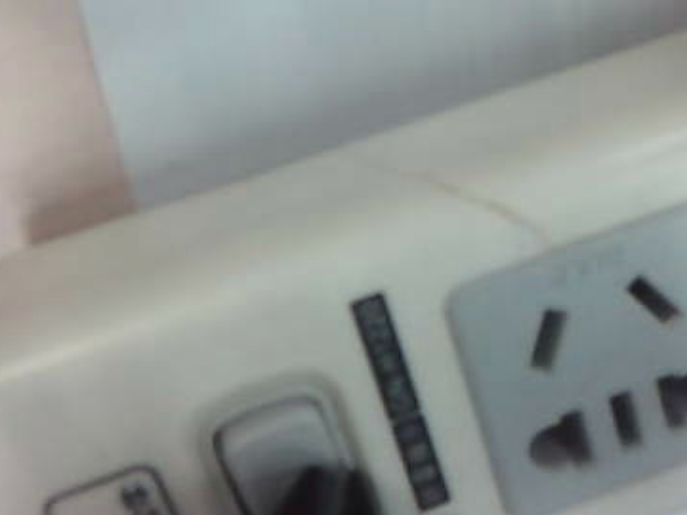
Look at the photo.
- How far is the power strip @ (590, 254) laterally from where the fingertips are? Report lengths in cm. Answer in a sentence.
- My estimate is 2.9 cm right.
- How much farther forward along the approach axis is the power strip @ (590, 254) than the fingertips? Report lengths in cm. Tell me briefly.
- 1.7 cm ahead.
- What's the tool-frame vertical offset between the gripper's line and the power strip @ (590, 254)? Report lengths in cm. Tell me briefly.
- Target offset 1.9 cm up.
